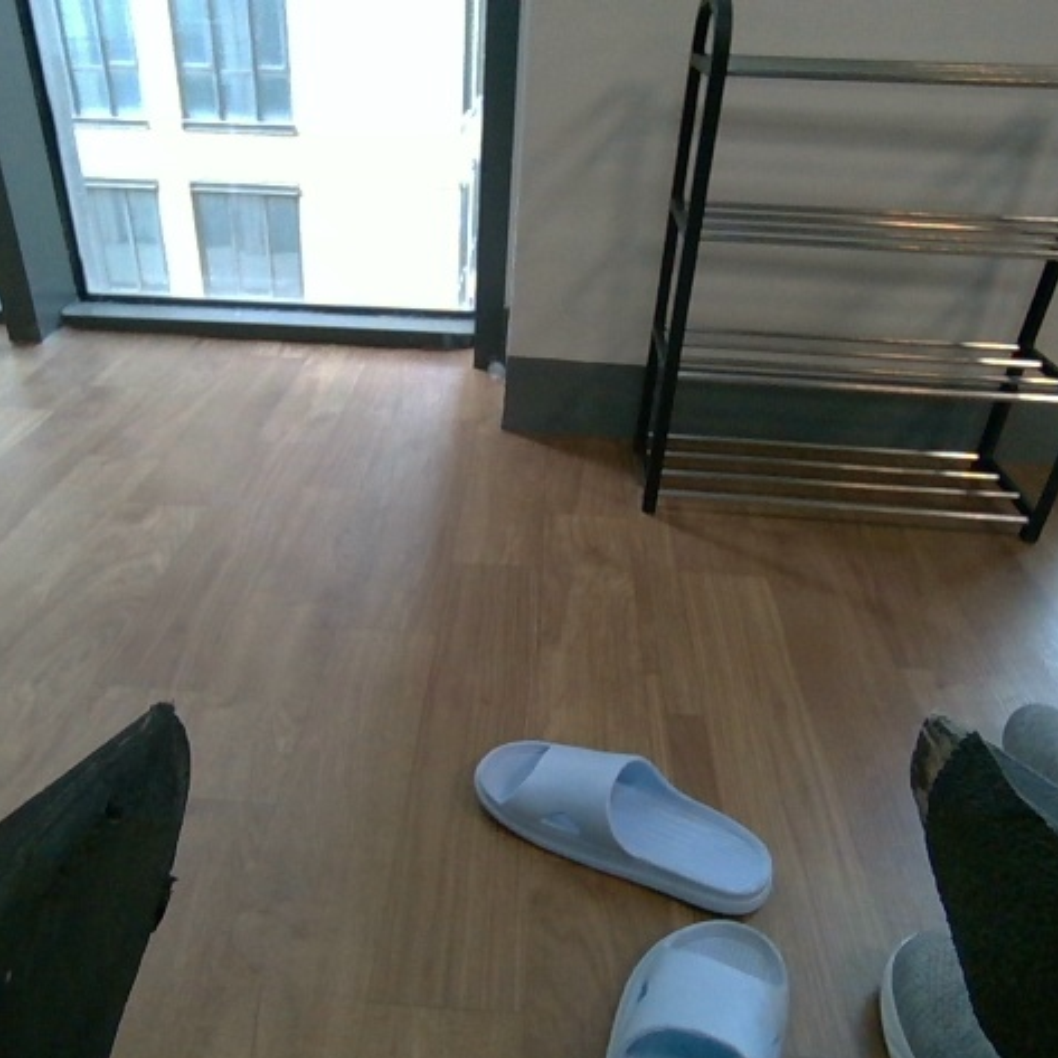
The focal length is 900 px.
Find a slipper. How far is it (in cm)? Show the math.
Position in the image: (605, 810)
Opposite edges: (481, 761), (770, 870)
Size in pixels = √((770 − 481)² + (870 − 761)²) = 309 px
True size ≈ 23.4 cm
Depth = focal length × true size / size in pixels = 900 × 23.4 / 309 = 68.2 cm
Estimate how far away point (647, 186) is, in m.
1.137
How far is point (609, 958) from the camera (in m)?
0.625
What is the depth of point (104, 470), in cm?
123.8
